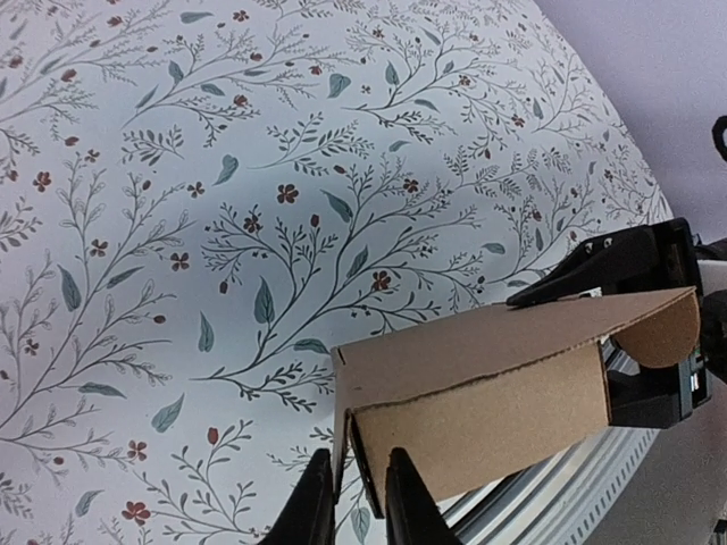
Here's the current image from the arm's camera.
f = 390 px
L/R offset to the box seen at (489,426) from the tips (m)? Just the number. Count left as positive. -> -0.047
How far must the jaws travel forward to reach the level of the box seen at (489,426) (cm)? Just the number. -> 3.0
